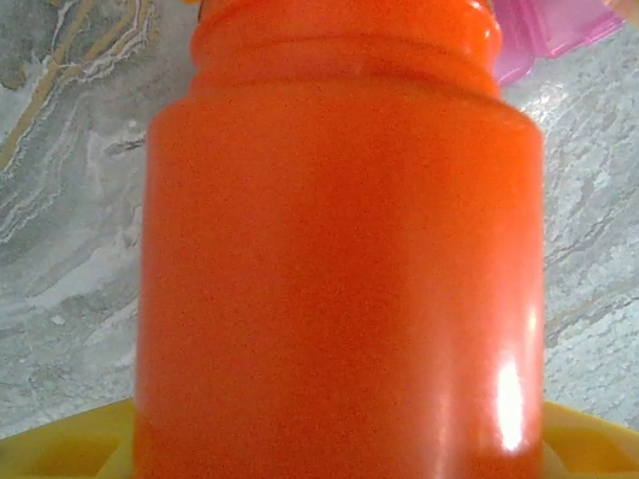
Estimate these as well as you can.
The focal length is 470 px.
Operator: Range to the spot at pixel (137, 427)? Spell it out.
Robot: six centimetres
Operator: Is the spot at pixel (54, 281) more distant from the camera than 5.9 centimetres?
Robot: yes
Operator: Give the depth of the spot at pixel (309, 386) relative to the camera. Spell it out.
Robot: five centimetres
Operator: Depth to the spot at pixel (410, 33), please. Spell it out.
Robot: six centimetres
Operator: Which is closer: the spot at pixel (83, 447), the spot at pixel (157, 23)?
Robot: the spot at pixel (83, 447)
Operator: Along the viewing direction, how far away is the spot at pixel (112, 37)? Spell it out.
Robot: ten centimetres
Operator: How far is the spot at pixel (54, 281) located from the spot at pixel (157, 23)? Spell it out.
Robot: seven centimetres
